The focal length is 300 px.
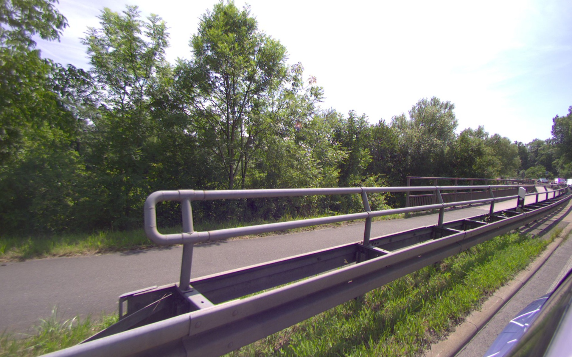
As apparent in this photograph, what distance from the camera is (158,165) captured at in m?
7.69

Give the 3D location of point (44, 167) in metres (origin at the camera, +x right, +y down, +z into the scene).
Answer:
(-5.14, -0.17, 6.40)

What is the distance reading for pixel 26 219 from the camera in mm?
5822

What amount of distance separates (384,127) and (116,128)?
37.6m

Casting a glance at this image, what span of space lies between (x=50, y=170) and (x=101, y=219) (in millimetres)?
1474

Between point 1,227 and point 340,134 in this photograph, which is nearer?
point 1,227

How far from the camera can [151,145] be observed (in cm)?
651

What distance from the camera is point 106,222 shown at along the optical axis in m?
6.51

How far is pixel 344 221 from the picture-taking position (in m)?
7.46

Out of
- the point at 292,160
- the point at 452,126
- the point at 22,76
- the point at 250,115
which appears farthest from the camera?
the point at 452,126

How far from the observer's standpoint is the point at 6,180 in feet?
19.4

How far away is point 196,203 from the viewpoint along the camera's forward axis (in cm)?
800

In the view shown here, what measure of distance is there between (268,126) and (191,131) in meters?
2.10

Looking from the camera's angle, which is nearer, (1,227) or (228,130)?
(1,227)

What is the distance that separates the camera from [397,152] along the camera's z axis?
38.3m

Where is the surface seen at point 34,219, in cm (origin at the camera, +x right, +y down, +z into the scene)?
(-538, 93, 641)

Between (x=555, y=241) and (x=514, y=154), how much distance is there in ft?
240

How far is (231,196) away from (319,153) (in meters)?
3.70

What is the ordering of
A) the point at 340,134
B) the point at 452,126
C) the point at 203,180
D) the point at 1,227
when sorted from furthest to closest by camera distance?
the point at 452,126 → the point at 340,134 → the point at 203,180 → the point at 1,227

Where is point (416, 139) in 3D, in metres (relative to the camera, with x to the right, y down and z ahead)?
(16.78, -4.23, 36.96)

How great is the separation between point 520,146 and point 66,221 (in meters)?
83.4

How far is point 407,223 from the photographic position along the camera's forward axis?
25.5 feet

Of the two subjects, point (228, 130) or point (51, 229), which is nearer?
point (51, 229)
